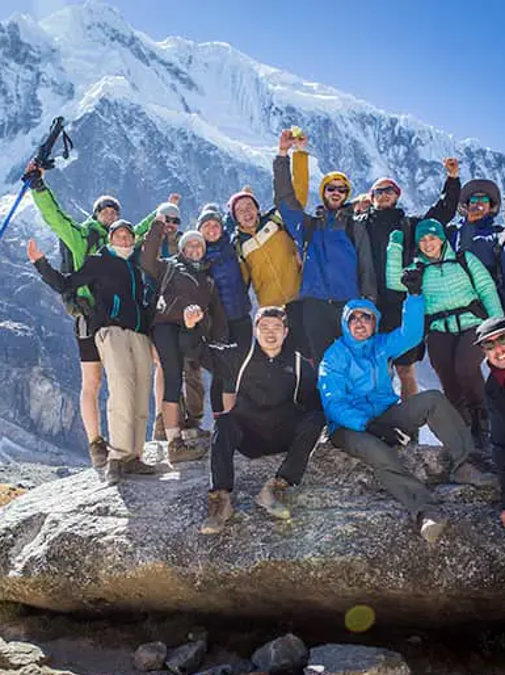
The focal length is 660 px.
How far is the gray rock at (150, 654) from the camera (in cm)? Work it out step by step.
Edges: (133, 655), (167, 655)
Real size: about 32.2 cm
Size in the image = 167 - 133 = 34 px
Depth = focal length * real size / size in the image = 660 * 32.2 / 34 = 625.1 cm
